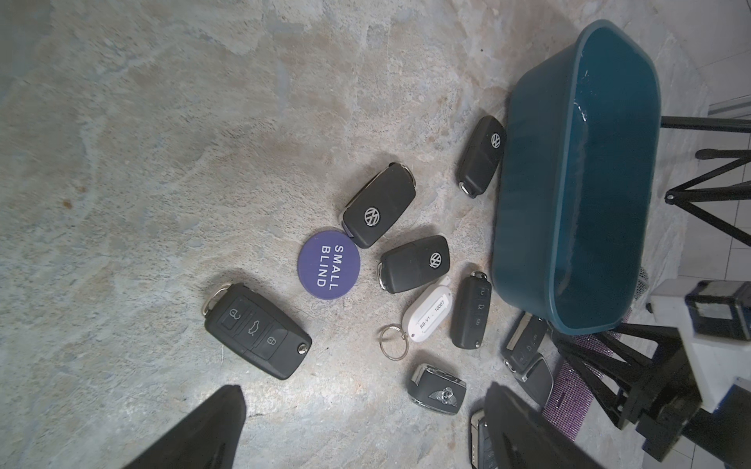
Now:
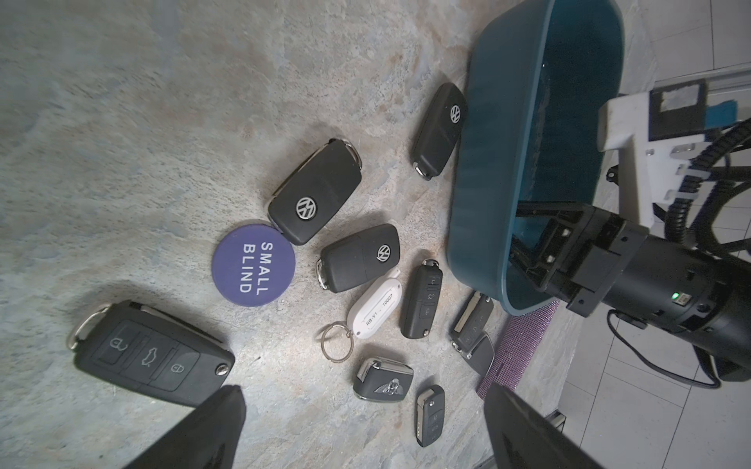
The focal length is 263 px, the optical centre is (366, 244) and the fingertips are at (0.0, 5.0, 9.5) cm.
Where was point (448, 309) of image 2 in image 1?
[498, 326]
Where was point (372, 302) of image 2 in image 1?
[425, 306]
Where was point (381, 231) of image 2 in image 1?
[433, 240]
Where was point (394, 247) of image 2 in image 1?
[445, 255]
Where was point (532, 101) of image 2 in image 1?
[568, 131]
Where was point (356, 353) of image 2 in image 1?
[410, 358]
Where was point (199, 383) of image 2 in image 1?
[285, 358]
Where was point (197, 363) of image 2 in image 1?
[285, 339]
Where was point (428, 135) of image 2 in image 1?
[471, 159]
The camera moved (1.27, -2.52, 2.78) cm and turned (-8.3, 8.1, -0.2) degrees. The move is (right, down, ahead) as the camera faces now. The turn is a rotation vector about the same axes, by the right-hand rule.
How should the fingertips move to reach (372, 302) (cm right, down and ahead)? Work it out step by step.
Same point in image 1: (425, 306)
Lens distortion: small
With the camera's turn undone = (425, 306) rotated by (8.3, -8.1, 0.2) degrees = (386, 266)
Shift in y = 266 - 302 = -36 px
Pixels from centre = 266 - 244 = 22 px
Depth = (focal length * move down - pixels from centre * move ahead) / shift = (263 * (-2.52) - 22 * 2.78) / (-36) = (-662.76 - 61.16) / (-36) = -723.92 / (-36) = 20.1 cm
Right of the camera ≈ 0.5 cm
Down from the camera ≈ 4.1 cm
Offset = (right, down, depth) - fingertips = (0.5, 4.1, 20.1) - (0.0, 5.0, 9.5) = (0.5, -0.9, 10.6) cm
Between the fingers? no
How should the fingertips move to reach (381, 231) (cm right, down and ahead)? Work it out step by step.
Same point in image 1: (433, 240)
Lens distortion: small
With the camera's turn undone = (433, 240) rotated by (8.3, -8.1, 0.2) degrees = (395, 202)
Shift in y = 202 - 231 = -29 px
Pixels from centre = 202 - 244 = -42 px
Depth = (focal length * move down - pixels from centre * move ahead) / shift = (263 * (-2.52) - (-42) * 2.78) / (-29) = (-662.76 - (-116.76)) / (-29) = -546 / (-29) = 18.8 cm
Right of the camera = (x - centre x) * depth / focal length = (381 - 366) * 18.8 / 263 = 1.1 cm
Down from the camera = (y - centre y) * depth / focal length = (231 - 244) * 18.8 / 263 = -0.9 cm
Offset = (right, down, depth) - fingertips = (1.1, -0.9, 18.8) - (0.0, 5.0, 9.5) = (1.1, -5.9, 9.3) cm
Between the fingers? no
